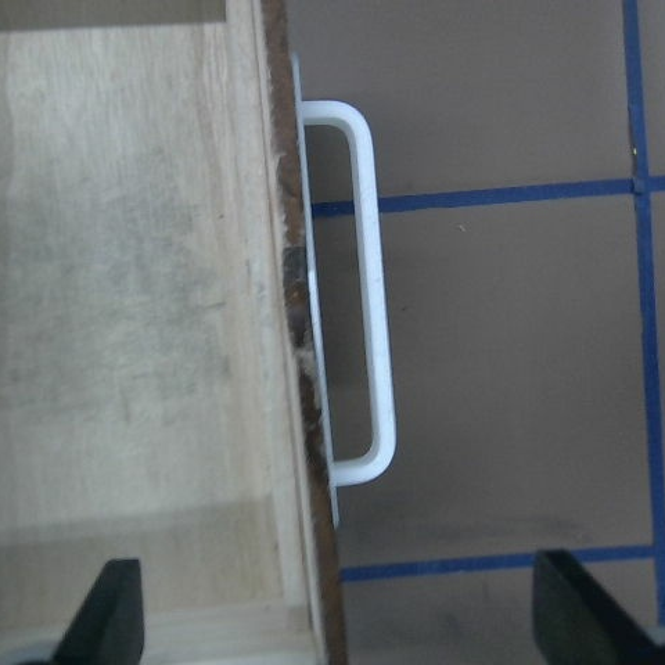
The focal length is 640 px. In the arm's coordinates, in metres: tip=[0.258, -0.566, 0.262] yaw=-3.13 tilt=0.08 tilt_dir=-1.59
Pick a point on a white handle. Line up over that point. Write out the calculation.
White handle: pixel (335, 114)
Spot straight below the gripper: (318, 477)
Error right in the image ≈ 0.012 m
Error up in the image ≈ 0.148 m
Image right, in the arm's axes = (cos(yaw), sin(yaw)) = (cos(-3.13), sin(-3.13)) = (-1.000, -0.012)
Image up, in the arm's axes = (-sin(yaw), cos(yaw)) = (0.012, -1.000)
Move = error right · image right + error up · image up = 0.012 · (-1.000, -0.012) + 0.148 · (0.012, -1.000) = (-0.010, -0.148) m
New position = tip + move = (0.258, -0.566) + (-0.010, -0.148) = (0.248, -0.714) m
Length of the move = √((-0.010)² + (-0.148)²) = 0.148 m
Lined up already (within 0.02 m)? 0.148 ≥ 0.02, so no
